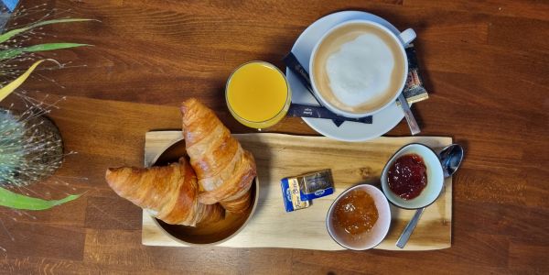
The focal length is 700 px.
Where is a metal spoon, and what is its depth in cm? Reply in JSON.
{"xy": [448, 170], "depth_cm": 88.7}
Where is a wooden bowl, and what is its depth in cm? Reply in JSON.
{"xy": [207, 229], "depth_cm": 86.1}
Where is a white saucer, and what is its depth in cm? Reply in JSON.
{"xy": [306, 98], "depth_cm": 88.3}
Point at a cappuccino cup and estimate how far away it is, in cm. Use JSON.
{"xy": [360, 67], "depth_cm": 85.4}
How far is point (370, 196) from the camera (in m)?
0.863
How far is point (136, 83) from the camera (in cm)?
91.1
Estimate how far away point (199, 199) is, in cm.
81.4
